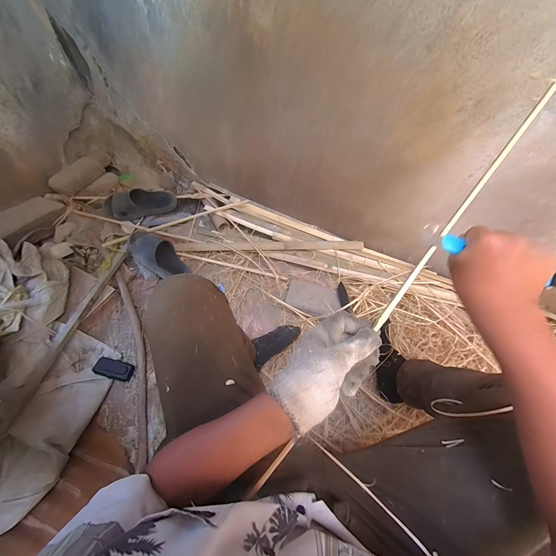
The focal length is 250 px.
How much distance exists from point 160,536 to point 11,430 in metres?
0.675

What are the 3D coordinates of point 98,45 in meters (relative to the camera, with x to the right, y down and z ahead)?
(-0.582, -0.754, 0.806)

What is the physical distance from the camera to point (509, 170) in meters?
0.570

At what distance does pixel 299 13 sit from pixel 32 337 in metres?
1.061

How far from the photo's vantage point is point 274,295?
35.28 inches

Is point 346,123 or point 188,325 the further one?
point 346,123

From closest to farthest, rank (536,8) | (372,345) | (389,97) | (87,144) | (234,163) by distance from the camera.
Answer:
(372,345) → (536,8) → (389,97) → (234,163) → (87,144)

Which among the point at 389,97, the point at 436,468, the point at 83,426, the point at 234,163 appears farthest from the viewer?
the point at 234,163

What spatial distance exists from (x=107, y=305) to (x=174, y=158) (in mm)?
661

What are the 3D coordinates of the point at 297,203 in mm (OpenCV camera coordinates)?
(78, -290, 967)

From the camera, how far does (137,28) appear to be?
705 millimetres

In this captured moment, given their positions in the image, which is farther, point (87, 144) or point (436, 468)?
point (87, 144)

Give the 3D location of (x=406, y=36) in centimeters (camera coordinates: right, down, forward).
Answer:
(24.8, -46.8, 48.0)

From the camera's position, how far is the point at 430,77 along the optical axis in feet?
1.671

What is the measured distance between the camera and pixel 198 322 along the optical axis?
35.7cm

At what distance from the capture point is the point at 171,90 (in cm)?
83.5

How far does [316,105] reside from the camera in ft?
2.153

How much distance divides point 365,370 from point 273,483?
0.215 meters

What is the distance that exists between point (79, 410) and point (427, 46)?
1.153m

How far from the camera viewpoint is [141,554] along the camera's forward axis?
7.81 inches

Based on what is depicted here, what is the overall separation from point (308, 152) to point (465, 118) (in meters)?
0.393

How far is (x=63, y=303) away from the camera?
776 mm

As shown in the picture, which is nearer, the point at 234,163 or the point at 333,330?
the point at 333,330
